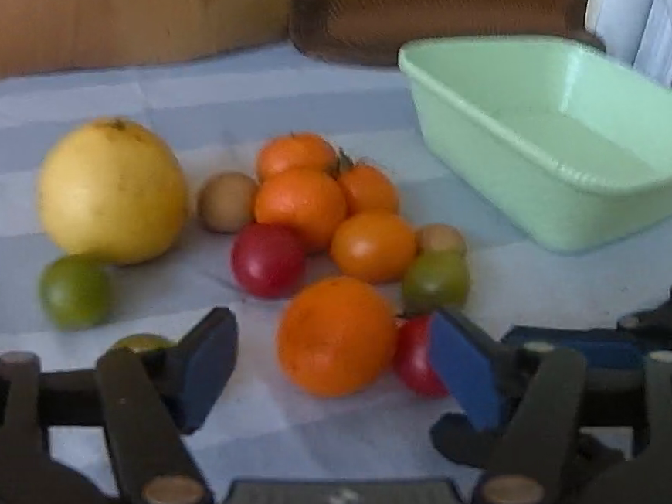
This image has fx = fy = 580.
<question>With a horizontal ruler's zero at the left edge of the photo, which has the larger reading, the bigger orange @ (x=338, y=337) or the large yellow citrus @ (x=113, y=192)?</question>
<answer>the bigger orange</answer>
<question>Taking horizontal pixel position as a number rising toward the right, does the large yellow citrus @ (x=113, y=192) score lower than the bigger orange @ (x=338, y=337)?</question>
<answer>yes</answer>
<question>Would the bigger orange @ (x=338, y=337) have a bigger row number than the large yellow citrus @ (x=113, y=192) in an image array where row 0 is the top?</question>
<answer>yes</answer>
